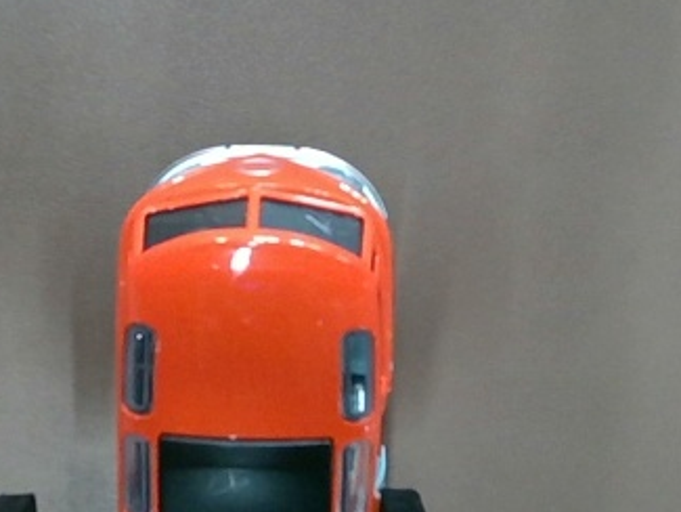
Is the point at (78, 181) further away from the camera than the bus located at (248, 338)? Yes
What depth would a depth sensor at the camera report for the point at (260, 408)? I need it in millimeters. About 122 mm
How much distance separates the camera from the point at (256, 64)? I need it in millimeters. About 170 mm
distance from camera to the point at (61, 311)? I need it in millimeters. About 174 mm
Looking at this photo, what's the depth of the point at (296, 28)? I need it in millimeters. About 170 mm
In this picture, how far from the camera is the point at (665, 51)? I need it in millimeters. About 179 mm
